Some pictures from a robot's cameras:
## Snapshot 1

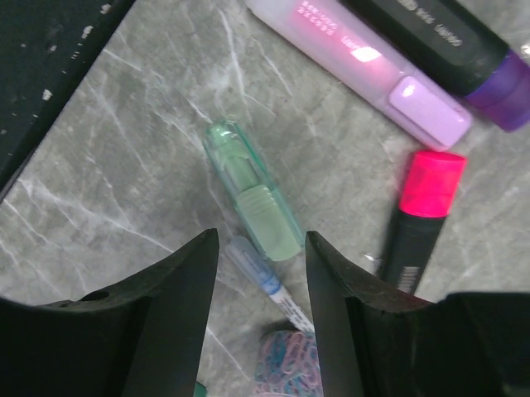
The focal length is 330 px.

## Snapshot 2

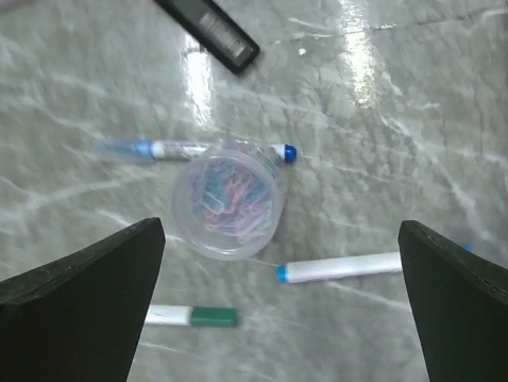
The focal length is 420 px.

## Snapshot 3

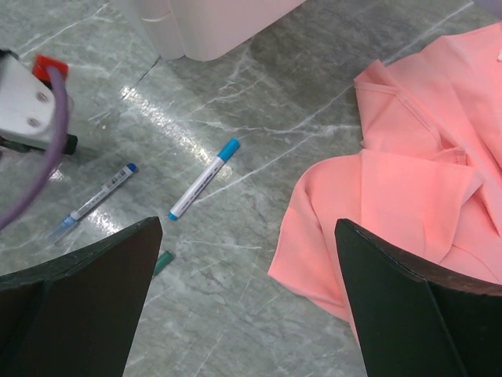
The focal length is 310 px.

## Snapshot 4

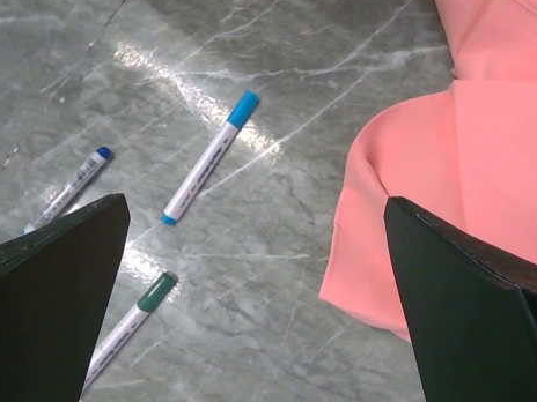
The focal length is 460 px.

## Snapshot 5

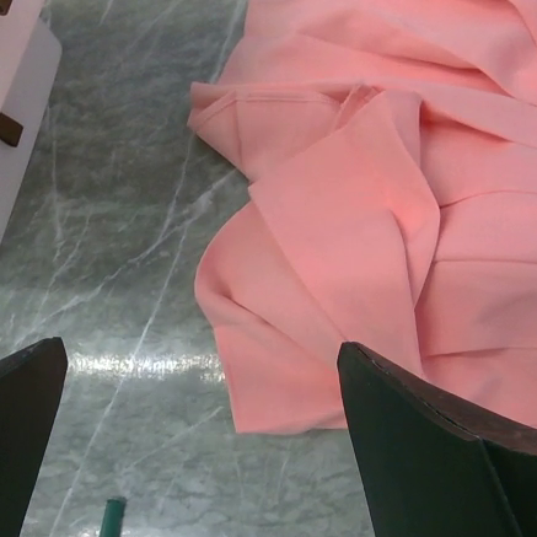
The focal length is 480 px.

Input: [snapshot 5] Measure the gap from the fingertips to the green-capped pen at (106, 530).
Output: 26.6 cm
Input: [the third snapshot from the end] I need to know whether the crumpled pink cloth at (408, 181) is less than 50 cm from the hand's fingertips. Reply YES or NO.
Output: YES
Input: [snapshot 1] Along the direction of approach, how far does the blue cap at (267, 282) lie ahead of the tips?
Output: 0.6 cm
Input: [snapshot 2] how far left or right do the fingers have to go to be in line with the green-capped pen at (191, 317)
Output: 6.1 cm left
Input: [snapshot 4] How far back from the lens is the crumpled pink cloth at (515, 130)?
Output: 29.9 cm
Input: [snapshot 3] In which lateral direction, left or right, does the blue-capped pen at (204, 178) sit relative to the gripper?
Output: left
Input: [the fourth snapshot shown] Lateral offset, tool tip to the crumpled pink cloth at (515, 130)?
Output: 16.7 cm right
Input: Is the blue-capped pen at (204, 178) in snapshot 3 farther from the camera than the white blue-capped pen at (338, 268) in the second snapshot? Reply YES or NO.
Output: YES
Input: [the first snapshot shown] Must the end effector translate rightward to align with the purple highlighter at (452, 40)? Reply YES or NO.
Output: YES
